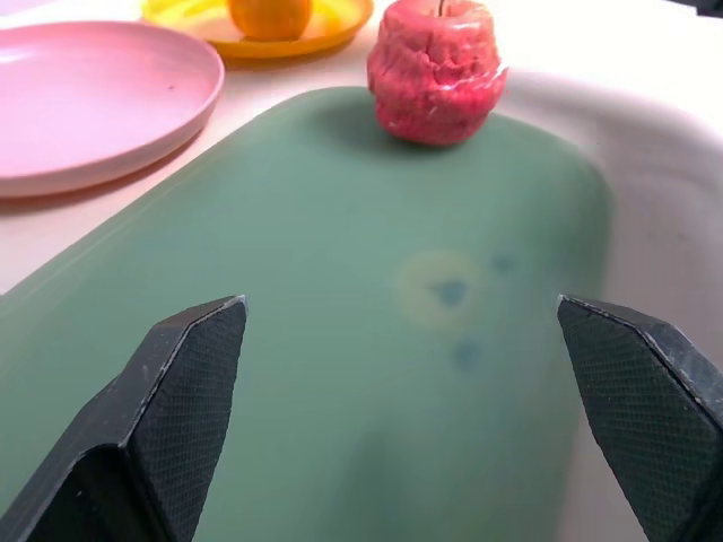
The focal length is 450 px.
Q1. Does the spot at column 346, row 159 fall at a range of less than 20 inches from the camera? Yes or no?
A1. Yes

Q2. Is the camera closer to the spot at column 402, row 68 than to the spot at column 353, row 437? Yes or no?
A2. No

Q3. Would the spot at column 307, row 84 be farther from the viewpoint than the spot at column 167, row 394? Yes or no?
A3. Yes

Q4. What's the range from the camera to the spot at column 611, row 329 (inches)?
A4. It's about 3.2 inches away.

Q5. Report the depth value at the spot at column 80, row 79. Answer in inches.
A5. It's roughly 12.1 inches from the lens.

